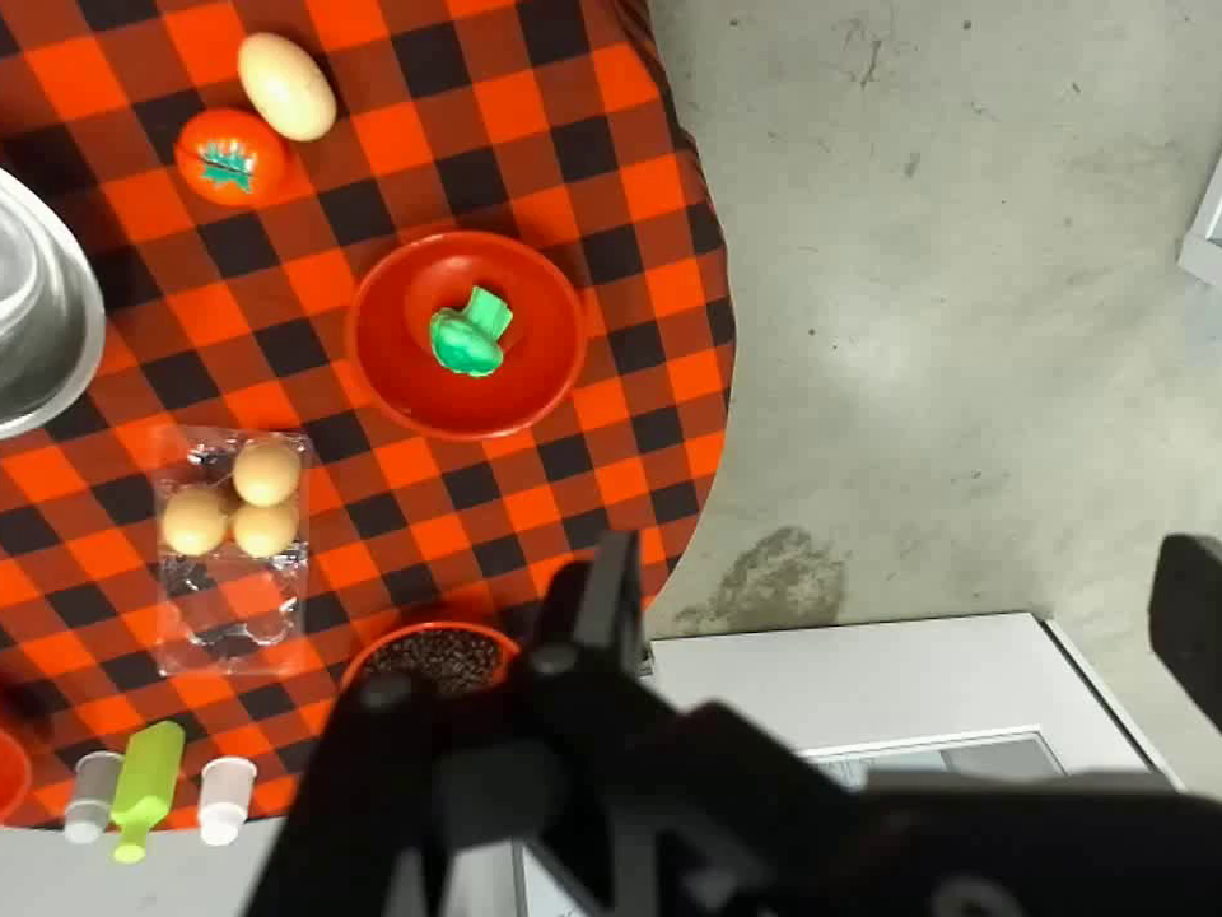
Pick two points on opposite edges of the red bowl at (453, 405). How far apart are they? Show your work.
Actual size ≈ 16.0 cm
Edges: (346, 336), (583, 336)
Apparent size = 583 - 346 = 237 px
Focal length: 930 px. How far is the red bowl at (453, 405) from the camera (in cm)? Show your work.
Depth = focal length * actual size / apparent size = 930 * 16.0 / 237 = 62.8 cm
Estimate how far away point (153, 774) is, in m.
0.786
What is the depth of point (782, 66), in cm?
116.4
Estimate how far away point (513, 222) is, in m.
0.660
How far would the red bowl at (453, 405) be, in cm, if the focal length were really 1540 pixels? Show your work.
Depth = focal length * actual size / apparent size = 1540 * 16.0 / 237 = 104.0 cm
